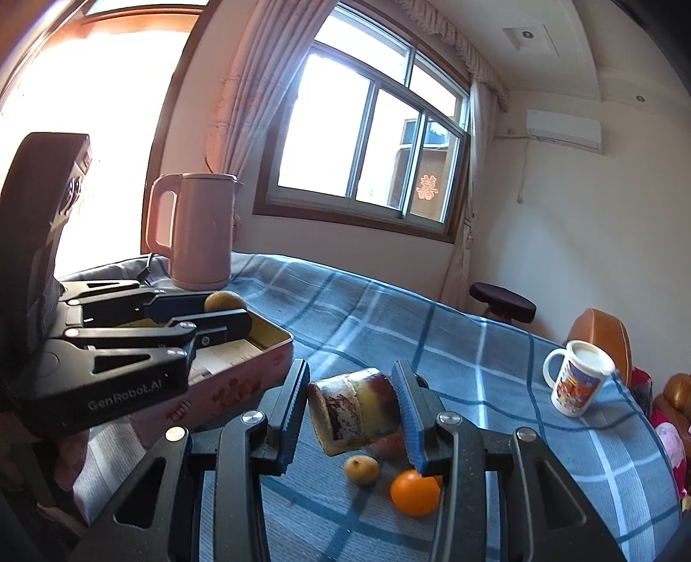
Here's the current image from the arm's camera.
- How far off is the spot at (511, 421) from whoever took this picture?
- 268 mm
- How far away does the spot at (217, 94) sit from the point where this was shot?
- 800 mm
- Could you estimate how far the spot at (545, 145) is from the camera?
- 1648 mm
- Measure the spot at (334, 211) to the spot at (545, 145), straight line.
- 2139 mm
